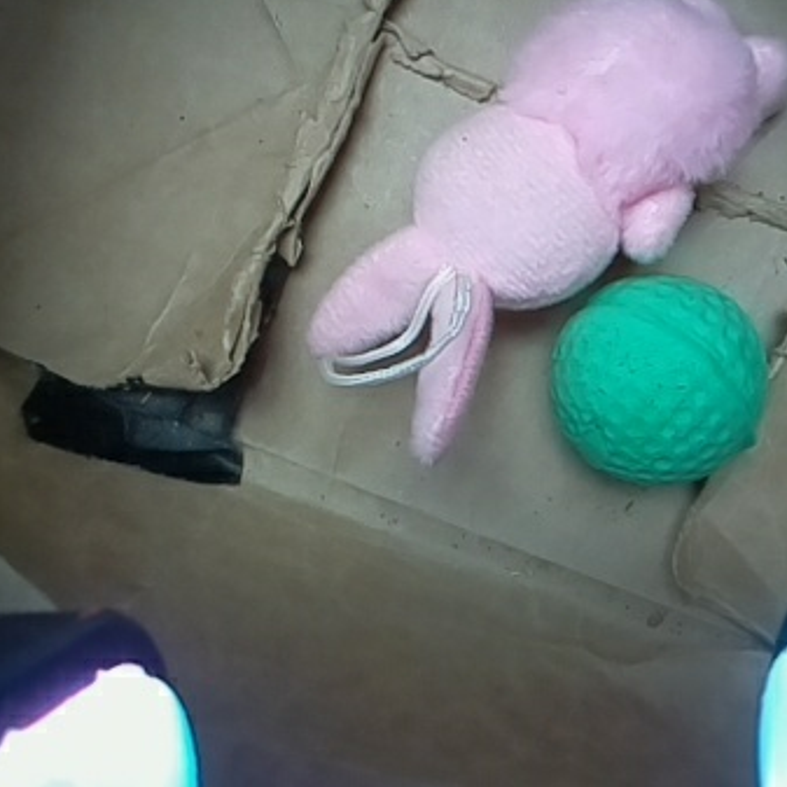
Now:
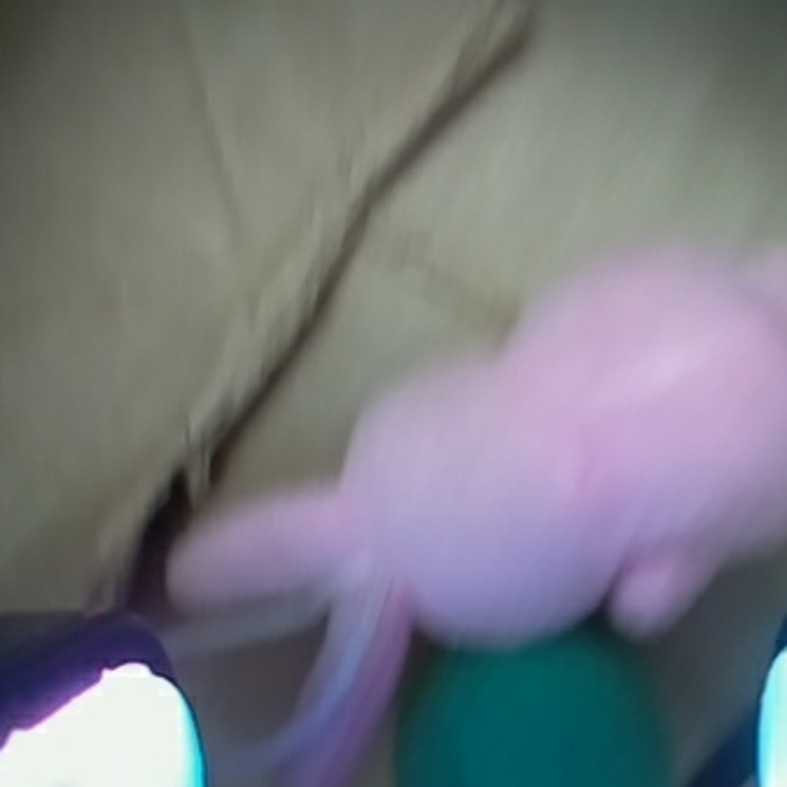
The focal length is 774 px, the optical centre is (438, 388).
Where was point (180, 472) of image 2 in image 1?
[280, 245]
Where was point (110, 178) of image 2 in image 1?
[188, 42]
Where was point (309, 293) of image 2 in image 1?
[354, 95]
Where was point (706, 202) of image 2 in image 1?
out of view
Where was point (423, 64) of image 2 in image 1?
out of view
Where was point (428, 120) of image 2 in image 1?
out of view
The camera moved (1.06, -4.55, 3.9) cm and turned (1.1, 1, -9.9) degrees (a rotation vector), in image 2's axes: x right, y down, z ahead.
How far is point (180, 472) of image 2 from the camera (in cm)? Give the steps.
Same point in image 1: (280, 245)
Lens distortion: small
With the camera's turn undone = (280, 245) rotated by (-1.1, -1, 9.9) degrees = (292, 234)
Shift in y = 234 − 472 = -238 px
Pixels from centre = 234 − 388 = -154 px
Depth = (focal length × move down − pixels from centre × move ahead) ÷ shift = (774 × (-4.55) − (-154) × 3.9) ÷ (-238) = (-3521.7 − (-600.6)) ÷ (-238) = -2921.1 ÷ (-238) = 12.3 cm
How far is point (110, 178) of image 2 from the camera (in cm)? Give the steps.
Same point in image 1: (188, 42)
Lens distortion: too large to triangulate
Depth ≈ 12.5 cm
